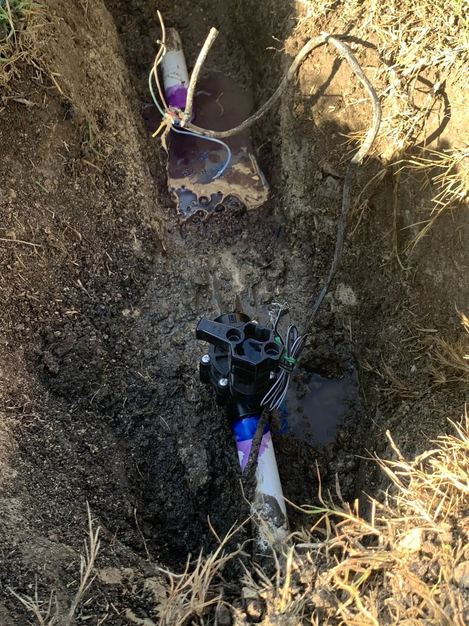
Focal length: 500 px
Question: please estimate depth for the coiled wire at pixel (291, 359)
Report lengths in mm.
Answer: 648 mm

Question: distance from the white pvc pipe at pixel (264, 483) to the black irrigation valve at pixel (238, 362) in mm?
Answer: 160 mm

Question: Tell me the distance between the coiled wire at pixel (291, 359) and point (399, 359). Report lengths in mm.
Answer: 168 mm

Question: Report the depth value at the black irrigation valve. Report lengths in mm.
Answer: 583 mm

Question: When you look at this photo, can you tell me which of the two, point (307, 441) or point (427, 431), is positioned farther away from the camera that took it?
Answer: point (307, 441)

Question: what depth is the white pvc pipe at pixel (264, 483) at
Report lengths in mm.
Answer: 619 mm

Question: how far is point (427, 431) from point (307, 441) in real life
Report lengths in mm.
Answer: 182 mm

